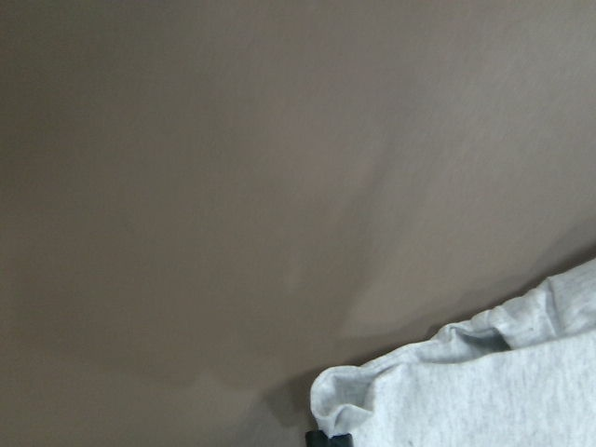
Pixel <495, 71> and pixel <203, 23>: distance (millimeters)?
117 mm.

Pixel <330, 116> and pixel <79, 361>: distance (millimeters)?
126 mm.

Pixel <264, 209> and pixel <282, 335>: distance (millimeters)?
49 mm.

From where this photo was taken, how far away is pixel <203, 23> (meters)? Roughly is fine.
0.15 m.

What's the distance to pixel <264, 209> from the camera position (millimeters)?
161 mm.

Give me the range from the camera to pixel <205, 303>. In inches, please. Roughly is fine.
6 in.

